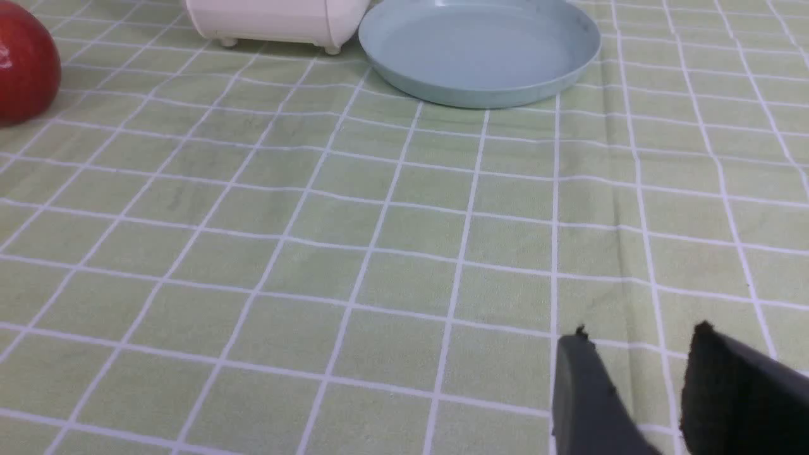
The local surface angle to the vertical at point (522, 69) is 89 deg.
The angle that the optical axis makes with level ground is 42 deg.
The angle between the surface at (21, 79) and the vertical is 0 deg.
